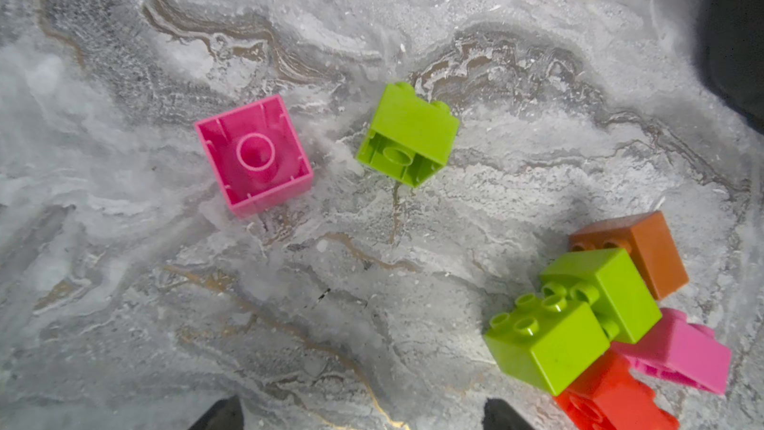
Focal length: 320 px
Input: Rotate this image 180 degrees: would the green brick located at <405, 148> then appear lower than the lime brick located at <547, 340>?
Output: yes
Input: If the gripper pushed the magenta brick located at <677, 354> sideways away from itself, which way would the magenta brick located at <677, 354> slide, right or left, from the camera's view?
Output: right
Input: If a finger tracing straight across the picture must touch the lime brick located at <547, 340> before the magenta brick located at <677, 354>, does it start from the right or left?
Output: left
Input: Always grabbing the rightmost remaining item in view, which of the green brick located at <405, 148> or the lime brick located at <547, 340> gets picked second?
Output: the green brick
